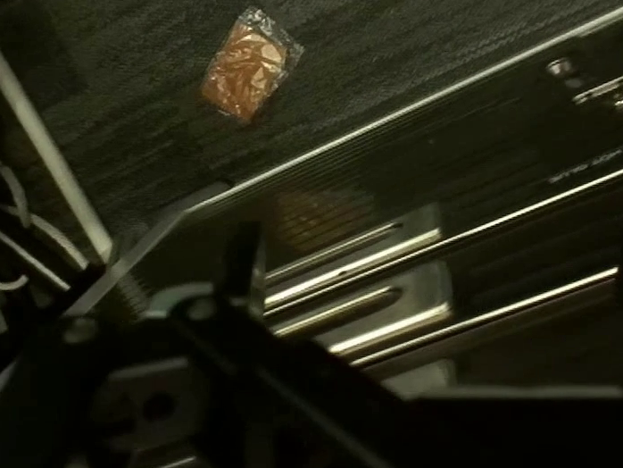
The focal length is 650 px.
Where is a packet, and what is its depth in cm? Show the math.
Pixel: (249, 67)
Edge pixels: (215, 106), (278, 27)
Apparent size = √((278 - 215)² + (106 - 27)²) = 101 px
True size ≈ 18.7 cm
Distance = focal length · true size / apparent size = 650 · 18.7 / 101 = 120.3 cm
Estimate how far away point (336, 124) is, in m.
1.193
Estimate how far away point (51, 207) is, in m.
1.303
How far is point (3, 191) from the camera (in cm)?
130.5
